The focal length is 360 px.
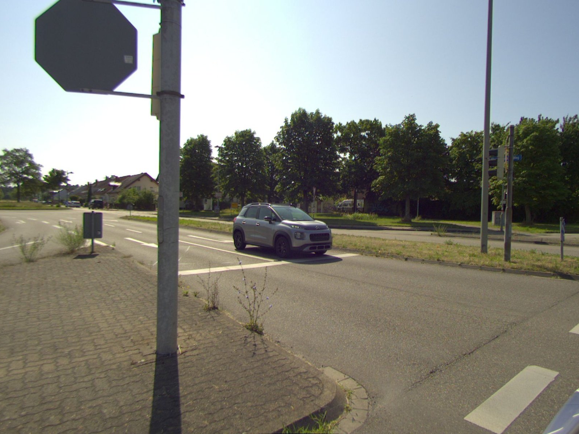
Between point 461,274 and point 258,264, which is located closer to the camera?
point 461,274

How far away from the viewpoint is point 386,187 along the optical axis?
115 ft

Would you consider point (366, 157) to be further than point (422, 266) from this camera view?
Yes

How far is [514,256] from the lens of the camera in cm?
960

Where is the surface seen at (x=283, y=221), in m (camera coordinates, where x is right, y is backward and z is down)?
(-0.18, -11.01, 0.14)

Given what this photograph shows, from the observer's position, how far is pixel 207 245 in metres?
13.9

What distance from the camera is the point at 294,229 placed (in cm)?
1060

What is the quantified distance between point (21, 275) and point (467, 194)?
4682 centimetres

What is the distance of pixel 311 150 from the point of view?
126 feet

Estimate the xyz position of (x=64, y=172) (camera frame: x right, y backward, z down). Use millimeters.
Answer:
(-41569, -67758, -7948)

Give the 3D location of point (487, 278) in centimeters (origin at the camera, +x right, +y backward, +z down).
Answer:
(431, -769, 128)

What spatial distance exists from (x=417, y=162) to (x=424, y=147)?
1.63 meters

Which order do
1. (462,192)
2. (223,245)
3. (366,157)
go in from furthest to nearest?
(366,157) → (462,192) → (223,245)

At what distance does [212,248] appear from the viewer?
13.0 m

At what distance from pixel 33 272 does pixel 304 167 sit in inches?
1293

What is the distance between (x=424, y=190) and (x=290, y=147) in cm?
1451

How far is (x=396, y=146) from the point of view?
32.6m

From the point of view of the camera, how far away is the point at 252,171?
153 ft

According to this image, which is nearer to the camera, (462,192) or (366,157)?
(462,192)

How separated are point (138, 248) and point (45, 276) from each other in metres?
5.73

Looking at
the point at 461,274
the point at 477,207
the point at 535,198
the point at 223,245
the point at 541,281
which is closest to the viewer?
the point at 541,281

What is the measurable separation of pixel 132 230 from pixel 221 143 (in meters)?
27.3

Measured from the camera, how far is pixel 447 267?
9.11 meters
